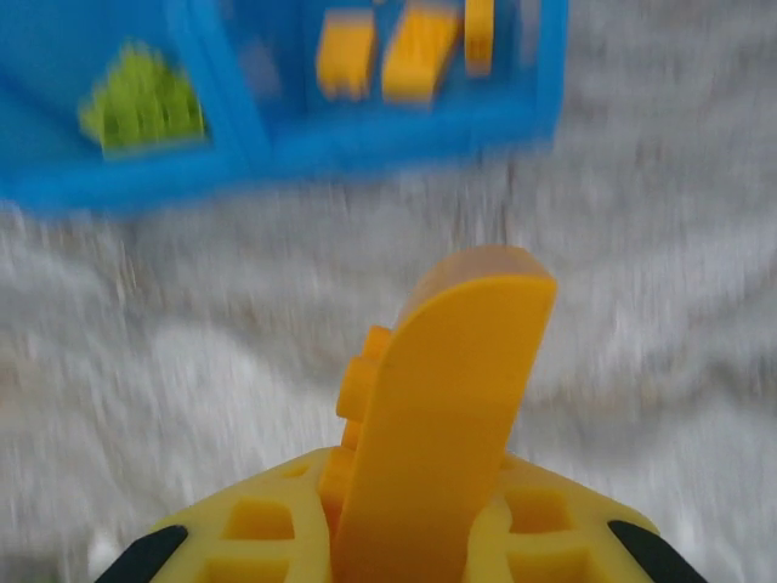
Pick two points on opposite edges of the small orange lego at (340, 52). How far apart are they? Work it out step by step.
True size ≈ 3.5 cm
Edge pixels: (318, 49), (375, 57)
Size in the image = √((375 - 318)² + (57 - 49)²) = 58 px
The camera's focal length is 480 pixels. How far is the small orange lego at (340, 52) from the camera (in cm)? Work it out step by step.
Distance = focal length · true size / size in the image = 480 · 3.5 / 58 = 29.0 cm
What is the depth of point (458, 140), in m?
0.24
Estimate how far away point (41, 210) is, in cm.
27.2
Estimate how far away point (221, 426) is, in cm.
26.7
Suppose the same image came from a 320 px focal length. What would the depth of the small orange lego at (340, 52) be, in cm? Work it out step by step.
Distance = focal length · true size / size in the image = 320 · 3.5 / 58 = 19.3 cm
